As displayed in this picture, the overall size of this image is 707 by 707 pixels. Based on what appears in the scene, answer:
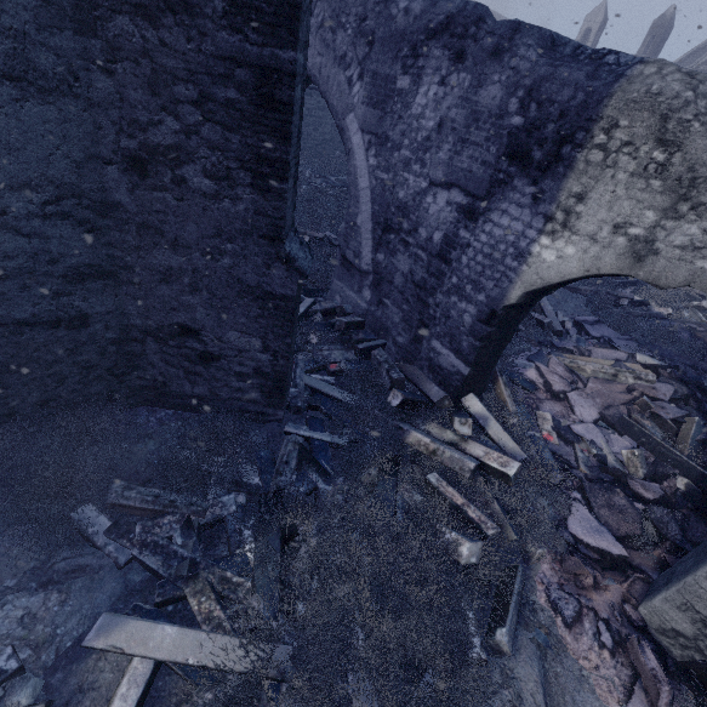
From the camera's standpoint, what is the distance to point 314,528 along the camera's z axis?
380cm

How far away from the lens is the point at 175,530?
3548mm

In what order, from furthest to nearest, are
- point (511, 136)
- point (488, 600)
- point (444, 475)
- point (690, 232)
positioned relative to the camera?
point (444, 475)
point (511, 136)
point (488, 600)
point (690, 232)

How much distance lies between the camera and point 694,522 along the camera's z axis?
15.4 feet

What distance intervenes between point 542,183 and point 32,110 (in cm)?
434

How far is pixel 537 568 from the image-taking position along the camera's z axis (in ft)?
13.7

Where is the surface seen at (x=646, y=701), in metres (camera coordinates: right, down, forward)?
(2.53, 3.01, 3.31)

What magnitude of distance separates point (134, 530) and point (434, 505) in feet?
9.94

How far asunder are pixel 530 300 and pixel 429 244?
59.9 inches

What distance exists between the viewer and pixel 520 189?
4.13m

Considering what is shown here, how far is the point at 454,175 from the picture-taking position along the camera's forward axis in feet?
15.5

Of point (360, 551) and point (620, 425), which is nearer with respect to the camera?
point (360, 551)

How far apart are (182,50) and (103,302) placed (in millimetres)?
2311

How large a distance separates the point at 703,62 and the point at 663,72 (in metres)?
26.0

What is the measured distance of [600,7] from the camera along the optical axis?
3490 centimetres

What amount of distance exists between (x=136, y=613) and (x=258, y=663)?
1081 mm

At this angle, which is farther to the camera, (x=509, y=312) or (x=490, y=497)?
(x=509, y=312)

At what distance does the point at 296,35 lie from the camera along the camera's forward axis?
2.72 meters

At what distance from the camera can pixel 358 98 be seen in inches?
227

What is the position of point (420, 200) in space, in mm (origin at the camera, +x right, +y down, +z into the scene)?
(894, -2044, 5226)

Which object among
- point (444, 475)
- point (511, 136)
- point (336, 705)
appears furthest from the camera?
point (444, 475)

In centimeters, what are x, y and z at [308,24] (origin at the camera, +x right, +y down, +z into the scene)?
(-35, -258, 308)
